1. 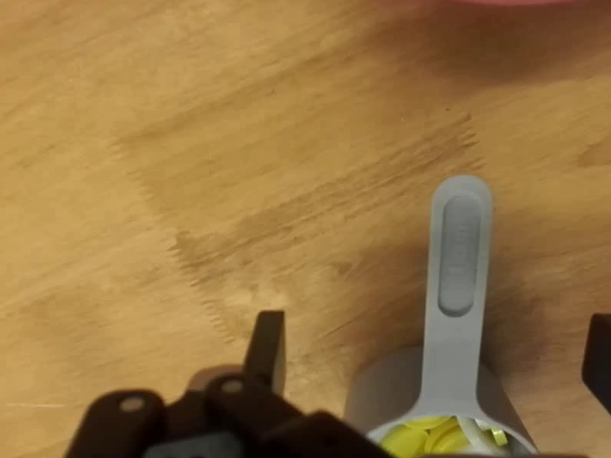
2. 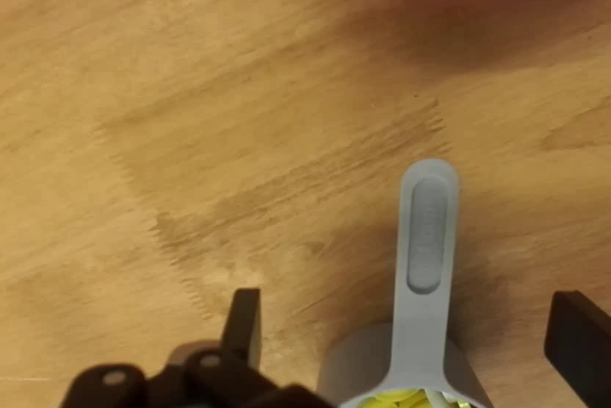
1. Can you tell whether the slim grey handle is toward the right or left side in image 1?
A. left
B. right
B. right
